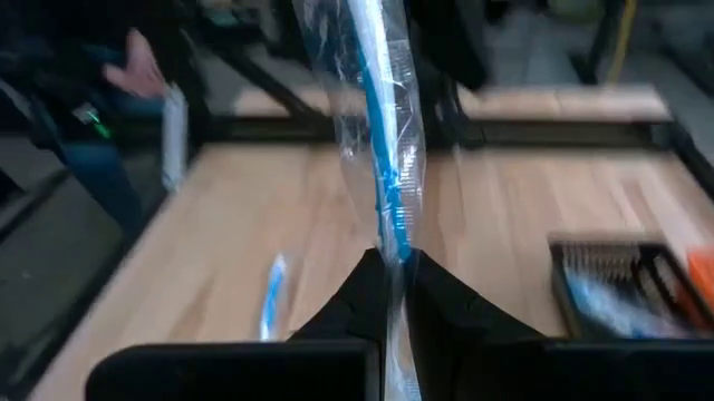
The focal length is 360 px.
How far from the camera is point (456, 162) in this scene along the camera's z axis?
541 mm

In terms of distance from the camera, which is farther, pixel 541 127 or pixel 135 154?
pixel 135 154

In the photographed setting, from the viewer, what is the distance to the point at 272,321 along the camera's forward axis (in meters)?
0.38

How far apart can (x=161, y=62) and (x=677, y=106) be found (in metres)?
2.64

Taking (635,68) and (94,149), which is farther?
(635,68)

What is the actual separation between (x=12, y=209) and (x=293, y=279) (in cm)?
219.8

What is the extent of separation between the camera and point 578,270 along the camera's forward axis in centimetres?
37.0

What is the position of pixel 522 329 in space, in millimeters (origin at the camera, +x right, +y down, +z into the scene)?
(27, 22, 61)

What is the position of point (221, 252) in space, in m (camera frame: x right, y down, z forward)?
(-0.176, 0.065, 0.447)

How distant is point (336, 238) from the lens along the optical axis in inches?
17.74

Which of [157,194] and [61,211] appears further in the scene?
[61,211]

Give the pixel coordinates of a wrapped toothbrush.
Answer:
(377, 133)

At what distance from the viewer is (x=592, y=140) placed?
1.774 feet

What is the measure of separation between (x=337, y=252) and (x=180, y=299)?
18.4 centimetres

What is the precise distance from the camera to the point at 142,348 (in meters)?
0.04

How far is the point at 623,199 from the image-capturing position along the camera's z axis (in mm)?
467

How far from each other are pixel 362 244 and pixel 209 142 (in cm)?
34.7

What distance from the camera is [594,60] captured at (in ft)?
7.58
